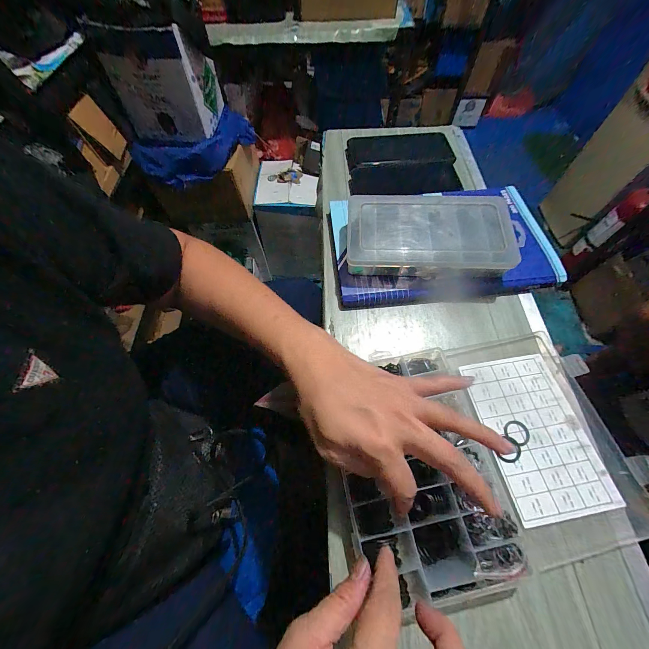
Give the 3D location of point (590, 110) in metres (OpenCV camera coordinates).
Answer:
(0.611, -0.493, 0.644)

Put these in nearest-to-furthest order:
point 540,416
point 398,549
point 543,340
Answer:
point 398,549
point 540,416
point 543,340

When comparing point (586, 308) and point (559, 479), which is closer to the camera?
point (559, 479)

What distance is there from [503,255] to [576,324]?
124.6cm

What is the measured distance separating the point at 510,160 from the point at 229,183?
81.7 centimetres

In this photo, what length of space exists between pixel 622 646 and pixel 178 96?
1.105 meters

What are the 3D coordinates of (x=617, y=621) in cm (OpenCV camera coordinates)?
(23.3, 23.6, 22.3)

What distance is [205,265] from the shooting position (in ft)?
0.966

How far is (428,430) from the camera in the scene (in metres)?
0.194

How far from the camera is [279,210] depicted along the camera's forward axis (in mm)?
1024

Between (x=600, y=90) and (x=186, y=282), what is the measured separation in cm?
90.3

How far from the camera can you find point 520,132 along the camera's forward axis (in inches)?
26.18

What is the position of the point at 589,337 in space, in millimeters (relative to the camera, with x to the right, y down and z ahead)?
(1119, 53, 1182)

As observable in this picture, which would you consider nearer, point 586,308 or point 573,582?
point 573,582

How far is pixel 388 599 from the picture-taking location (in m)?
0.164

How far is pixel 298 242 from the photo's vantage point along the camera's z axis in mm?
1111

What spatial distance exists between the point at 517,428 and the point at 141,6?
3.496ft

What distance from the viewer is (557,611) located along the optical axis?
0.737 feet

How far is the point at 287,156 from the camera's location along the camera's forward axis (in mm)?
1053

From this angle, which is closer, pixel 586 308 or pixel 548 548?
pixel 548 548

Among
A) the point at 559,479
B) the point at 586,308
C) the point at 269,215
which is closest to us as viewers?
the point at 559,479

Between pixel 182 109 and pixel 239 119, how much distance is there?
0.202 metres

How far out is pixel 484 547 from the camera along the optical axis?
0.219m
